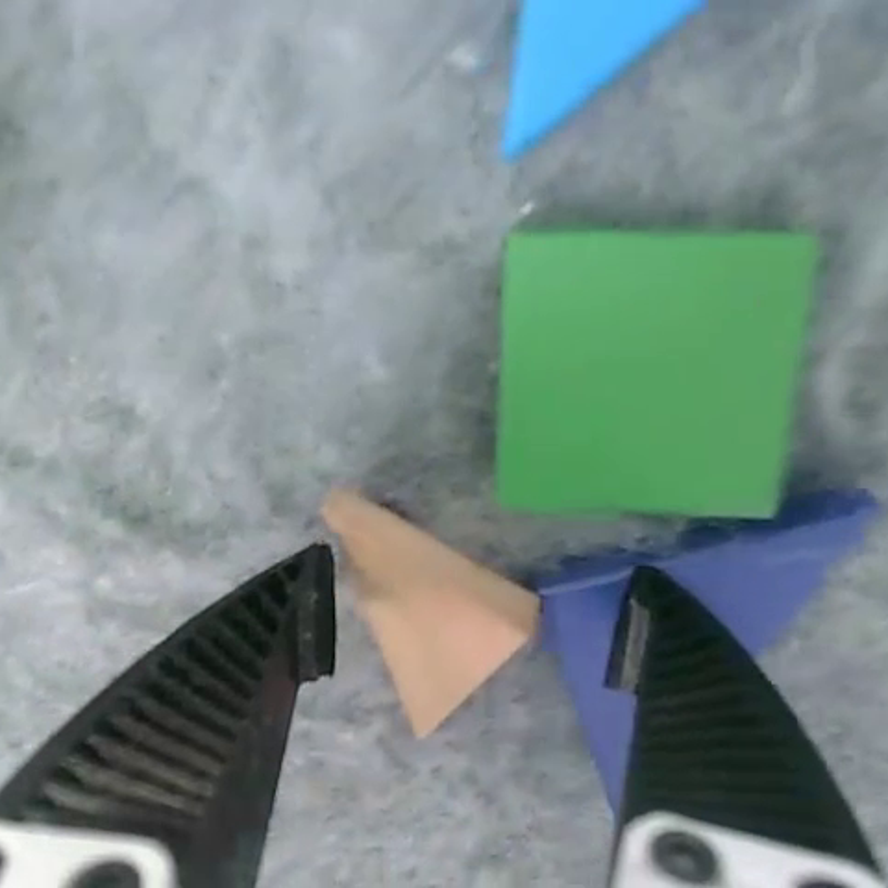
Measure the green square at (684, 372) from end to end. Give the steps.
Physical size ≈ 3.3 cm
Edge pixels: (501, 368), (797, 376)
Size in pixels = sqrt((797 - 501)^2 + (376 - 368)^2) = 296 px
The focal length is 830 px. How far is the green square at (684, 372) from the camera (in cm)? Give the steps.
Distance from the camera = focal length * physical size / size in pixels = 830 * 3.3 / 296 = 9.3 cm
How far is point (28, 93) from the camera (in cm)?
9.5
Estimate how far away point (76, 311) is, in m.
0.108
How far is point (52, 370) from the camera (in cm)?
11.2
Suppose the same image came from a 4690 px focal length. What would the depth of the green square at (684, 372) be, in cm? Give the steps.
Distance from the camera = focal length * physical size / size in pixels = 4690 * 3.3 / 296 = 52.3 cm
